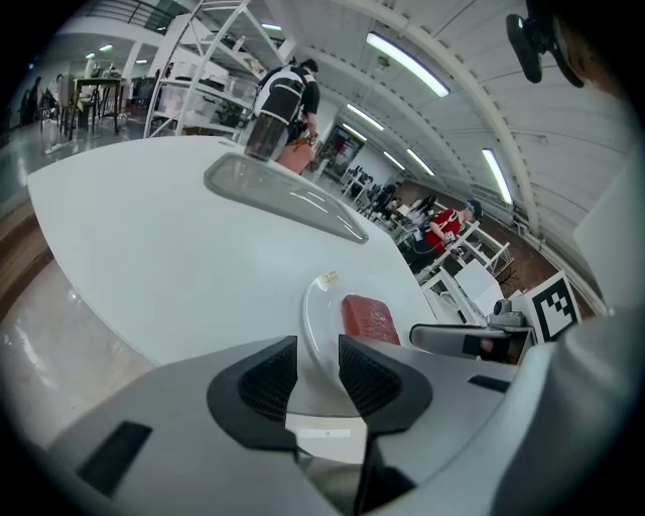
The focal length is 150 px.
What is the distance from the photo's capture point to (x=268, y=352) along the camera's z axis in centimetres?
7.6

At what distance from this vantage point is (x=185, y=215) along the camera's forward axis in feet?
0.423

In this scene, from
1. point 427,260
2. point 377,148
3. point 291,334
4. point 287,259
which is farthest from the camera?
point 377,148

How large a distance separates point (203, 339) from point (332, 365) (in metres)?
0.094

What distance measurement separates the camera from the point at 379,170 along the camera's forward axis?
5.058 m

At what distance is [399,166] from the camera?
484.1cm

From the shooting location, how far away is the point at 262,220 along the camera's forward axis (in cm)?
20.0

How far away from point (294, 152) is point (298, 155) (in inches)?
2.43

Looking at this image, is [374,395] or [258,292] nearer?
[374,395]

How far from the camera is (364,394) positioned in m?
0.071

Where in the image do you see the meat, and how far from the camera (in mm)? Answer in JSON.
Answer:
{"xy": [371, 318], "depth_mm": 139}

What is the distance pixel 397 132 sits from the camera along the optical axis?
3.441 metres

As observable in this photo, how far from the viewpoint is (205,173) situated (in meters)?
0.180

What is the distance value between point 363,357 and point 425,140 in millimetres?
4874

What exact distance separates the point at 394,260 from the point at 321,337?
370 millimetres

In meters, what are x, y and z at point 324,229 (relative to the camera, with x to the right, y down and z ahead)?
(0.006, -0.056, 0.283)

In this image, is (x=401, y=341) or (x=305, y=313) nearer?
(x=305, y=313)

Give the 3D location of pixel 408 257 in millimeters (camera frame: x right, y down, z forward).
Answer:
(1068, -16, 1707)
